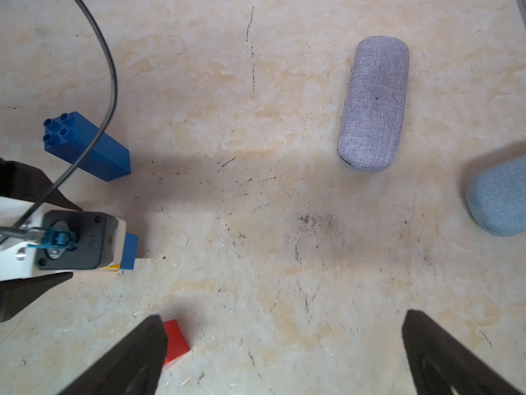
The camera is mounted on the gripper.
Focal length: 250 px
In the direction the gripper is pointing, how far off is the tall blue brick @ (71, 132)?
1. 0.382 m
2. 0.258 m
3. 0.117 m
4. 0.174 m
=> 4
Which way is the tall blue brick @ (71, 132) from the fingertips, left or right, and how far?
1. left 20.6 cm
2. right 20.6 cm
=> 1
